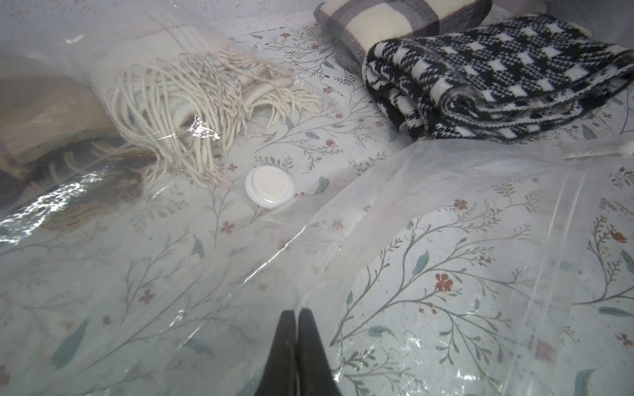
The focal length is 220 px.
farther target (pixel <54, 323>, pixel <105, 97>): pixel <105, 97>
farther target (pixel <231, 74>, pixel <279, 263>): pixel <231, 74>
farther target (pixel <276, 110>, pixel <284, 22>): pixel <284, 22>
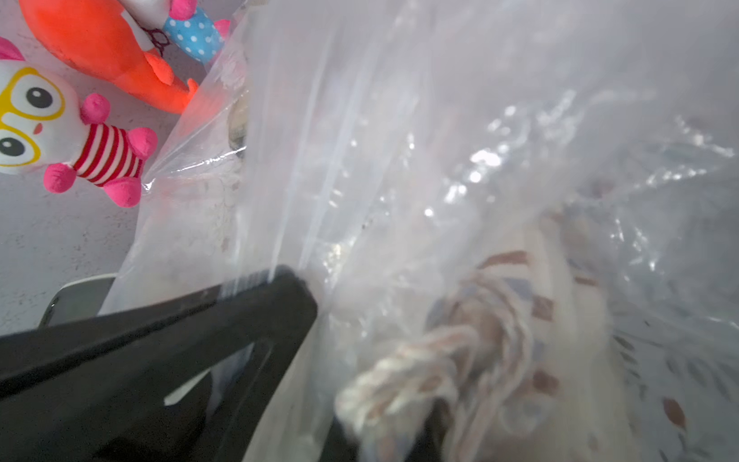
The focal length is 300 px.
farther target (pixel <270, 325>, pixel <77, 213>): pixel <77, 213>
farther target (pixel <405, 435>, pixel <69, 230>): pixel <69, 230>
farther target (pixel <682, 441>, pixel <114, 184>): pixel <114, 184>
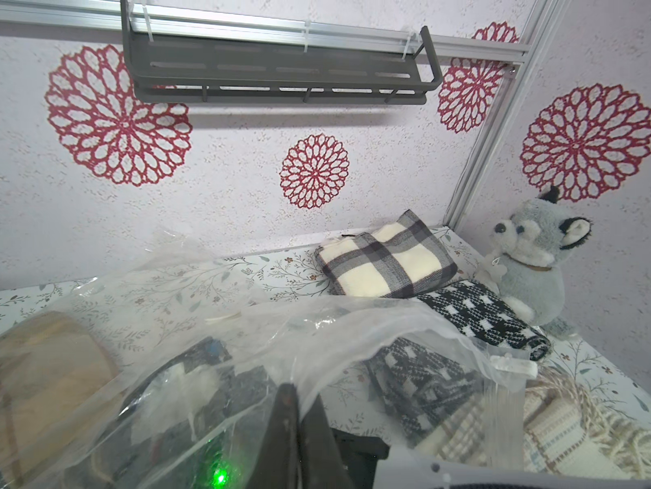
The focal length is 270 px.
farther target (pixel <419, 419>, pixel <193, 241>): pixel <193, 241>
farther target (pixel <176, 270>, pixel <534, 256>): pixel <176, 270>
